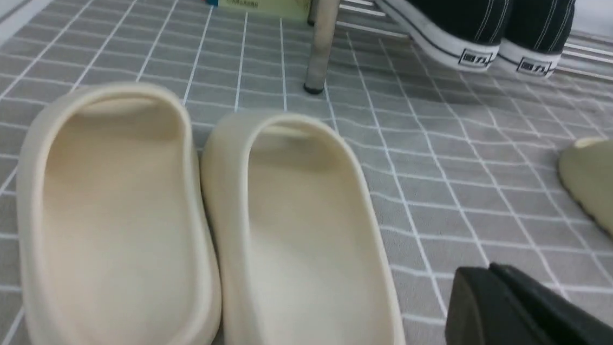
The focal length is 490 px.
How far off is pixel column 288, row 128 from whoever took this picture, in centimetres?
Roughly 32.2 cm.
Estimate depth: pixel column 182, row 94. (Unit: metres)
Close to 0.457 m.
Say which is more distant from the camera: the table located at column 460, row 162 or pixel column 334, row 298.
The table located at column 460, row 162 is the more distant one.
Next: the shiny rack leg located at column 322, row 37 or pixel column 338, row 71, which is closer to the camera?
The shiny rack leg located at column 322, row 37, by the look of it.
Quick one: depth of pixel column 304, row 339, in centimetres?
It's roughly 24.6 cm from the lens.
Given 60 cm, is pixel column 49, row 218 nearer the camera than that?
yes
